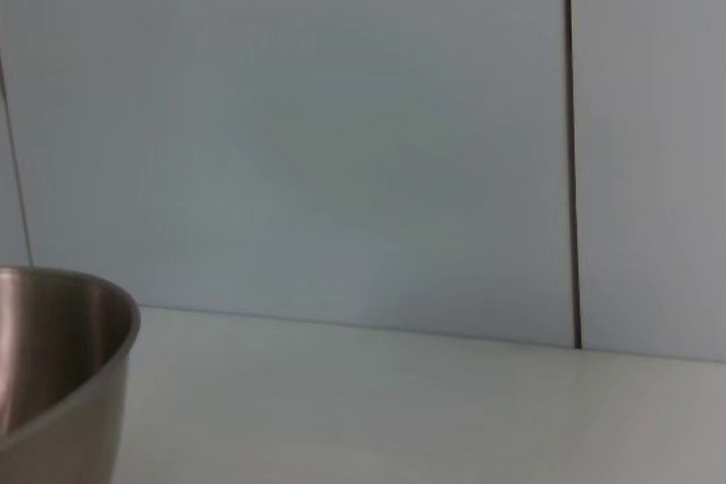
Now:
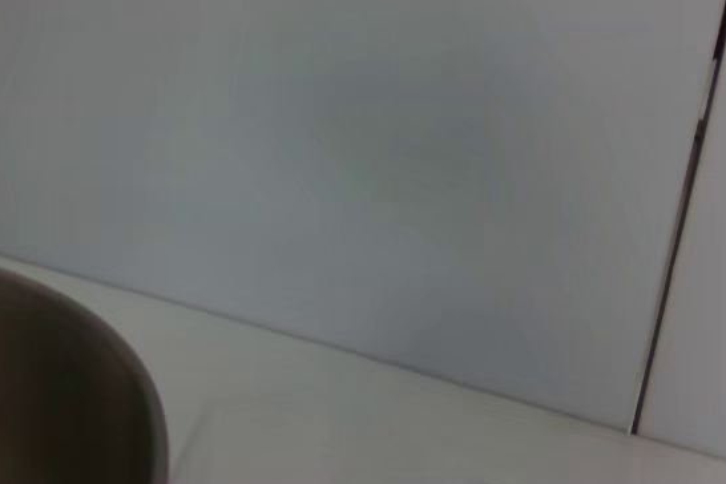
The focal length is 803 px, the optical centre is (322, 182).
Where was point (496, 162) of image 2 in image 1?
[426, 152]
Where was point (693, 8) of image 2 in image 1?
[537, 9]
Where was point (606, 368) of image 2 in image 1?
[544, 299]
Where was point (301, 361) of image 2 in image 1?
[312, 336]
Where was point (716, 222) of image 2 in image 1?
[593, 167]
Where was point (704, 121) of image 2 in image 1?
[565, 91]
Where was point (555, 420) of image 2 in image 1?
[513, 349]
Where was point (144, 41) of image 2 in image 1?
[157, 111]
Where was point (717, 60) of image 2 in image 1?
[563, 44]
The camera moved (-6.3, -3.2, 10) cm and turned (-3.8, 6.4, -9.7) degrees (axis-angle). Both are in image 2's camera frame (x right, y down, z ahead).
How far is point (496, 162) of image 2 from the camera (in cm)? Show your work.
In image 1: (426, 152)
Lens distortion: small
Without the rotation = (426, 152) rotated by (3.8, -6.4, 9.7) degrees = (344, 109)
Parallax in x = 344 - 496 = -152 px
Pixels from centre = 344 - 322 = 22 px
Depth = (focal length * move right - pixels from centre * move ahead) / parallax = (803 * (-6.3) - 22 * 10) / (-152) = (-5058.9 - 220) / (-152) = -5278.9 / (-152) = 34.7 cm
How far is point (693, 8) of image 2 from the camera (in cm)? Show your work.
In image 1: (537, 9)
Lens distortion: small
Without the rotation = (537, 9) rotated by (3.8, -6.4, 9.7) degrees = (476, -11)
Parallax in x = 476 - 693 = -217 px
Pixels from centre = 476 - 322 = 154 px
Depth = (focal length * move right - pixels from centre * move ahead) / parallax = (803 * (-6.3) - 154 * 10) / (-217) = (-5058.9 - 1540) / (-217) = -6598.9 / (-217) = 30.4 cm
